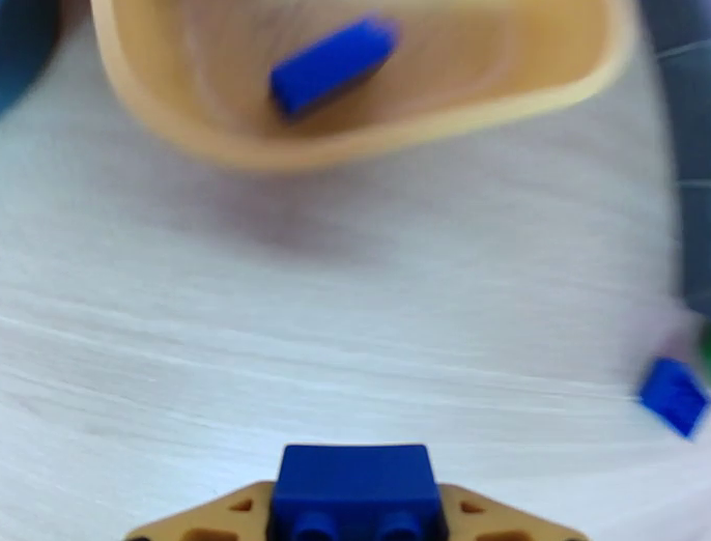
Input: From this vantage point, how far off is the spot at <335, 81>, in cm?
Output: 12.3 cm.
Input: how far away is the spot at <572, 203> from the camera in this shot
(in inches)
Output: 7.1 in.
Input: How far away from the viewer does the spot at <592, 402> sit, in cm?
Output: 19.8 cm.
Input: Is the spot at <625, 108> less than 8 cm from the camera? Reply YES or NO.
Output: NO.
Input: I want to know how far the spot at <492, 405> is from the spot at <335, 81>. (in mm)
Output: 151 mm.
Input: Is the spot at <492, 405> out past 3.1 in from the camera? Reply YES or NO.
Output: YES.
